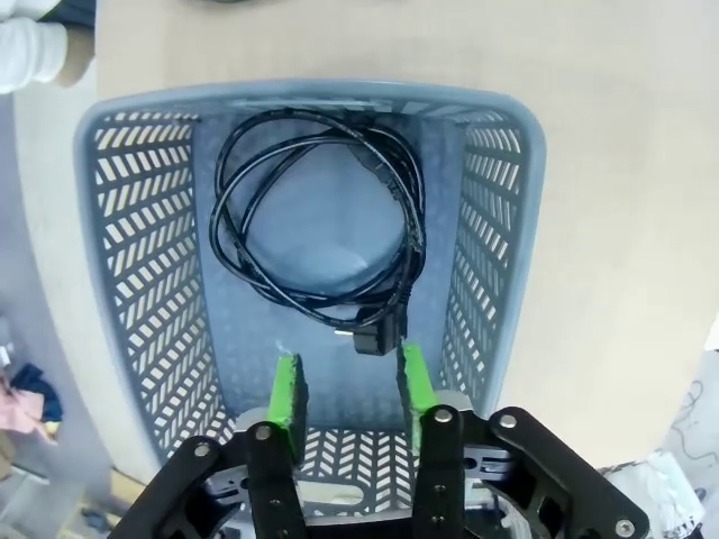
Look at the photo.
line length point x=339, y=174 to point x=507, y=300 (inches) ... 6.1
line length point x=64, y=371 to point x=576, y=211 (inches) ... 85.2
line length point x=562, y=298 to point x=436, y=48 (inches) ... 8.7
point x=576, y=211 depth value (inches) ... 11.3
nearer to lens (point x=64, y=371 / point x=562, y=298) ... point x=562, y=298
